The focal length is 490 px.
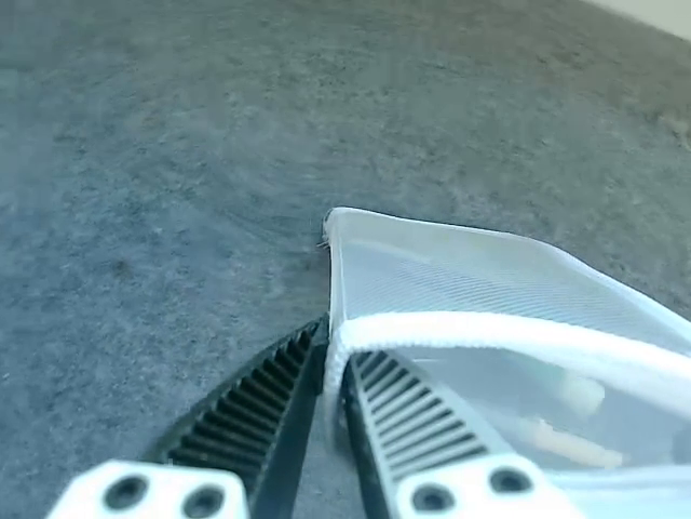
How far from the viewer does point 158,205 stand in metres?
0.30

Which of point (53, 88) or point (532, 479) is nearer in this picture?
point (532, 479)

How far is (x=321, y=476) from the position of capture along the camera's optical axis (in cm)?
25.5

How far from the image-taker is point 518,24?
39.4 cm

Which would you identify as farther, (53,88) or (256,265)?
(53,88)

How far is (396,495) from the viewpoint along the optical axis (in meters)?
0.07

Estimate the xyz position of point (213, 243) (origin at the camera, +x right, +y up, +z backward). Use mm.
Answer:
(-81, 11, -298)

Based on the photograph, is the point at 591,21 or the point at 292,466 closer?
the point at 292,466

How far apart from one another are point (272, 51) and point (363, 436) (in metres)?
0.33

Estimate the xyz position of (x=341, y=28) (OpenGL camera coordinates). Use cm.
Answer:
(-0.3, 17.7, -37.4)

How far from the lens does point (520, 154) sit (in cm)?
34.5

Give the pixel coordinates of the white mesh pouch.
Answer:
[464, 269]

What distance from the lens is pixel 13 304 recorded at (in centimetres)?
27.2

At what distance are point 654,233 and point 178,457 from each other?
347 millimetres

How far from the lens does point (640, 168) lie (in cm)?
35.1

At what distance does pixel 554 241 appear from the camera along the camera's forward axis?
12.59 inches

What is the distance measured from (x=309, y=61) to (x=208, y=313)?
0.655ft

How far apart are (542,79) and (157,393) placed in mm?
345
